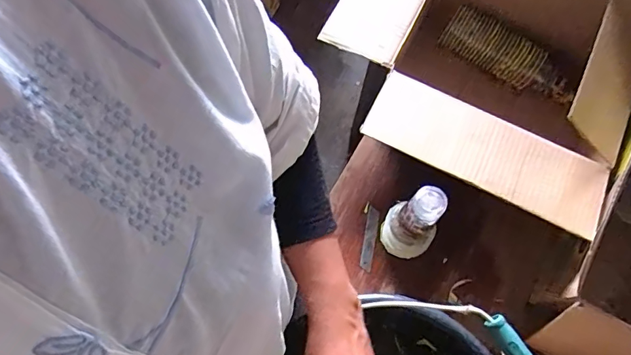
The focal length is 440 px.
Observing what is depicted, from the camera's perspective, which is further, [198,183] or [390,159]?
[390,159]

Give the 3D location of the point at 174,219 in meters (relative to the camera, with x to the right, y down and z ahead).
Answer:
(-0.071, 0.021, 0.220)

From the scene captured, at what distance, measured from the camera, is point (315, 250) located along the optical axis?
40.5 centimetres

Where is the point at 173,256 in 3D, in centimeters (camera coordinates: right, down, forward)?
(-7.2, 4.0, 22.1)

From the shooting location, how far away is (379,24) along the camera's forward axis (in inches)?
26.31

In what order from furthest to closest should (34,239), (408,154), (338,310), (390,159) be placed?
(390,159) > (408,154) > (338,310) > (34,239)

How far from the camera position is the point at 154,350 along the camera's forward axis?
0.727ft

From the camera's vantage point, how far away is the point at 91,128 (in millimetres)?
183

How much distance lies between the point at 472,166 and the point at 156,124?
475 millimetres

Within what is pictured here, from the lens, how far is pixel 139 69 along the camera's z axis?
19.4 cm

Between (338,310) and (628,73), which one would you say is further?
(628,73)

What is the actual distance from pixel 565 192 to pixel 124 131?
1.833 ft

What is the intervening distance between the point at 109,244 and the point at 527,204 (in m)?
0.530

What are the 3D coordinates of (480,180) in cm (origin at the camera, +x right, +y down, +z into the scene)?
(21.8, 0.4, 58.1)

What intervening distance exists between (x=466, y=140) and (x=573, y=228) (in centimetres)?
17.3

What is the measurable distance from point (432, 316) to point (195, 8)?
1.216 ft

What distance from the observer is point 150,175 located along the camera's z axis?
0.208 meters

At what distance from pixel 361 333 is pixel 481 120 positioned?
0.358 metres

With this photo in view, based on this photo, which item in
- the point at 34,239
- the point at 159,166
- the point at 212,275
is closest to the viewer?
the point at 34,239

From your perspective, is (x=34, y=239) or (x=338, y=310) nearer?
(x=34, y=239)

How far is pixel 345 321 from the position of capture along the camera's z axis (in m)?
0.396

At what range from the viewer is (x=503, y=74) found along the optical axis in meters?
0.756

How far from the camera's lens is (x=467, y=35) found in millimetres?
745
